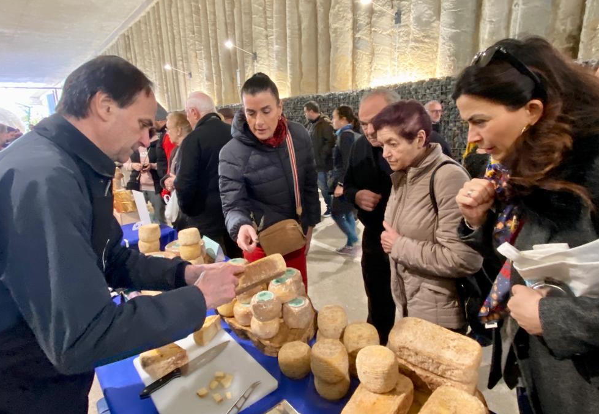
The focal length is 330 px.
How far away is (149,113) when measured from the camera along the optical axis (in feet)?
3.22

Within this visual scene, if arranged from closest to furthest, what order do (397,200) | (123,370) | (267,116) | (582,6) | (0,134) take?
1. (123,370)
2. (397,200)
3. (267,116)
4. (582,6)
5. (0,134)

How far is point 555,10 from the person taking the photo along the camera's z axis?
3.49 m

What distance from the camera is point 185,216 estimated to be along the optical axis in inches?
109

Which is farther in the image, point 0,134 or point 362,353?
point 0,134

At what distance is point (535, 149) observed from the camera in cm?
86

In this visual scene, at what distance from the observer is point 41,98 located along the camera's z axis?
26.3m

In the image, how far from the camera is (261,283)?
123 centimetres

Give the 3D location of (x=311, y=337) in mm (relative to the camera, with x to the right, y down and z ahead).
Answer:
(44, 471, 1195)

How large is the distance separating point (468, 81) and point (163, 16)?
13431mm

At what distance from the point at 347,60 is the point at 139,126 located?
6088 mm

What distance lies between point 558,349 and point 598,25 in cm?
372

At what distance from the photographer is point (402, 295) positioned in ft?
5.33

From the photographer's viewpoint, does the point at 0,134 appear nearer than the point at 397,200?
No

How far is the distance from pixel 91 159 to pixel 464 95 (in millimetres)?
1044

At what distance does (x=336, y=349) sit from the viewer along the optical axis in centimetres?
96

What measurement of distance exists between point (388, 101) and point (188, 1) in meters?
10.9

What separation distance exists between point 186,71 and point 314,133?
8094 mm

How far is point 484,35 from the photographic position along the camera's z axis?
13.3ft

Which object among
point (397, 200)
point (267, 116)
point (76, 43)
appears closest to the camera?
point (397, 200)

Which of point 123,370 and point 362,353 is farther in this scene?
point 123,370

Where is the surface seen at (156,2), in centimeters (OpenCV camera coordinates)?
(-503, -717, 1173)

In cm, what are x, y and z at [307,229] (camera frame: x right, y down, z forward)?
(6, 16, 239)
